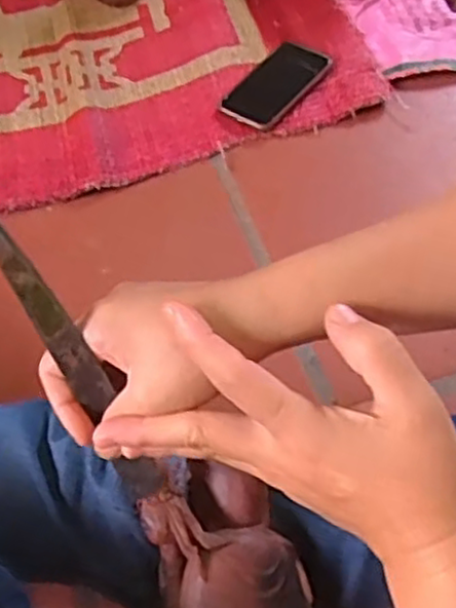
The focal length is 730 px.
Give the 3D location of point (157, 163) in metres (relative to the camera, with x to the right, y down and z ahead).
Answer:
(-0.082, -0.162, 0.830)

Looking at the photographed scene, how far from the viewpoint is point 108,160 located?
2.726ft

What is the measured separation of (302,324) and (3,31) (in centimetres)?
82.4

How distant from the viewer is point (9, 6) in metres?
1.004

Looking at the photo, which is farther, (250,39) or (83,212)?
(250,39)

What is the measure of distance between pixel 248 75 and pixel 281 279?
637mm

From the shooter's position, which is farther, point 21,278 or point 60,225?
point 60,225

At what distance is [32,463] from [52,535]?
53 mm

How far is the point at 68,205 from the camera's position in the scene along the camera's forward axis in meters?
0.784

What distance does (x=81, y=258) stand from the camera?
758mm

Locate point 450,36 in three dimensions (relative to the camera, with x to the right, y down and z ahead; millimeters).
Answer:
(291, -351, 954)

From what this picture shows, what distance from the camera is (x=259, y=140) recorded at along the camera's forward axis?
0.854 metres

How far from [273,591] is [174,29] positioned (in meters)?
0.787

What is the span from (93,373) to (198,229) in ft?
1.481

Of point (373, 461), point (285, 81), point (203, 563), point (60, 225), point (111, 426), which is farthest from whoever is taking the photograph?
point (285, 81)

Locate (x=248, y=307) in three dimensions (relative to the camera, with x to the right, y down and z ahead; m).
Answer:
(0.009, 0.001, 0.333)

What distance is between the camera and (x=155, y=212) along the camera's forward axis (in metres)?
0.795

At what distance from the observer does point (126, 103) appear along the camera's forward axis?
0.889 metres

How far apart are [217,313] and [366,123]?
604 mm

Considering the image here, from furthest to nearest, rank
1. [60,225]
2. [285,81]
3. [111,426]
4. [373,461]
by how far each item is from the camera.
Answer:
[285,81]
[60,225]
[111,426]
[373,461]

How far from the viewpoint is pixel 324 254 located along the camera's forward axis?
0.337 meters

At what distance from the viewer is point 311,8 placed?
38.46 inches

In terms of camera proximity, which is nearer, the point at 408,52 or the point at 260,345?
the point at 260,345
